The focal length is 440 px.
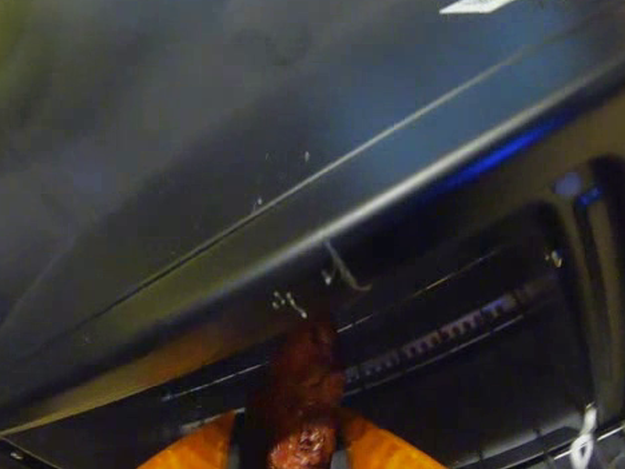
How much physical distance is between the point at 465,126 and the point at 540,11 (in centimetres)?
6.0

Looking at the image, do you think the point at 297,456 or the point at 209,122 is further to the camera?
the point at 209,122

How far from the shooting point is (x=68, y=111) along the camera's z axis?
1.365 feet

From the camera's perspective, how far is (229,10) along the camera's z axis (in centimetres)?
36.2

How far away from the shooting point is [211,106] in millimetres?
417

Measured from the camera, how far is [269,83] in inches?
15.80

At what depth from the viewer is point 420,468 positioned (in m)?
0.095

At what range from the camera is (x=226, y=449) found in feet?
0.356

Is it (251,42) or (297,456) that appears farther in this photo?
(251,42)

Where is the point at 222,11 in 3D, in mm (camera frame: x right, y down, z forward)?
(-82, -247, 363)

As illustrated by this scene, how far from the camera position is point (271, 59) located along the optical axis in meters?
0.390

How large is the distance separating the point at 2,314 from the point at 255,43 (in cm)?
60.8

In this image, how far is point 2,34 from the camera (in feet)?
1.145

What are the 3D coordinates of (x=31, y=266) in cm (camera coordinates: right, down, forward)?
(-41.7, 5.5, 54.5)

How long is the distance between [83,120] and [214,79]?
16.4cm

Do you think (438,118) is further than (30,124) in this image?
No

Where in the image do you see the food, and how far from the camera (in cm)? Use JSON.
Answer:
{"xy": [293, 426], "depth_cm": 11.0}

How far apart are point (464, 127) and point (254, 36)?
1.245 ft
